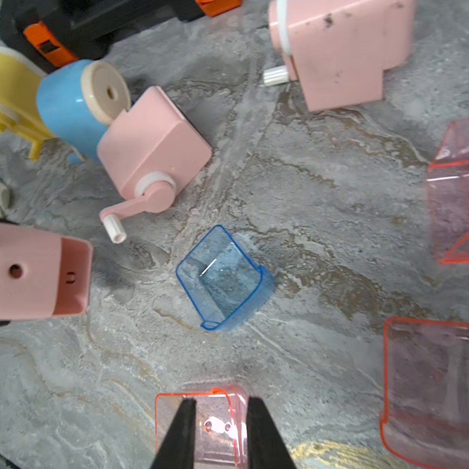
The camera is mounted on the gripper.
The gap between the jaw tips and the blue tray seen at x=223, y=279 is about 13.7 cm.
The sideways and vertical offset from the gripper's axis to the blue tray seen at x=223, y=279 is 0.2 cm to the left and 3.3 cm down.
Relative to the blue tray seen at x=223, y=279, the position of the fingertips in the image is lower.
